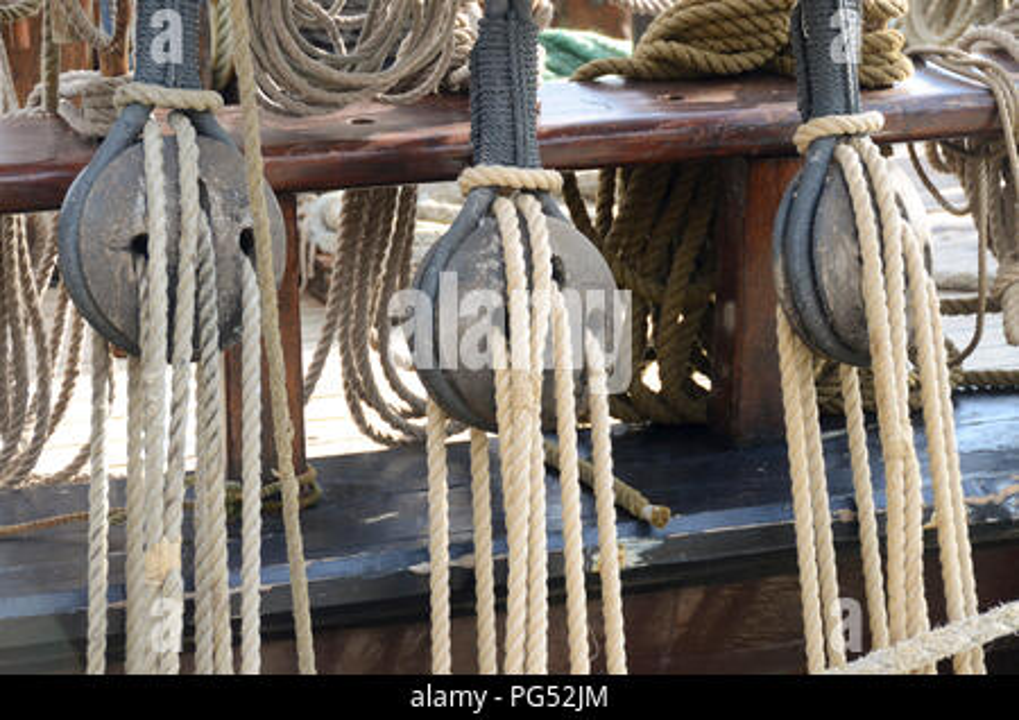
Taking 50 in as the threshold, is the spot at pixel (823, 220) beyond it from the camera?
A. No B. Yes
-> B. Yes
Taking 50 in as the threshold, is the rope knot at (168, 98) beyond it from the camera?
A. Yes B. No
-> A. Yes
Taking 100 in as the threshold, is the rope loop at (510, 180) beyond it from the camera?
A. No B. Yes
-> A. No
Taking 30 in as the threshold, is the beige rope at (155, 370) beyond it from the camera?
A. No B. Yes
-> B. Yes
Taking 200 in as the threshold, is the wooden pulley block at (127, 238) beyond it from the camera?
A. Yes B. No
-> B. No
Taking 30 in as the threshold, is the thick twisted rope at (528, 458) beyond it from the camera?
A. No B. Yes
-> B. Yes
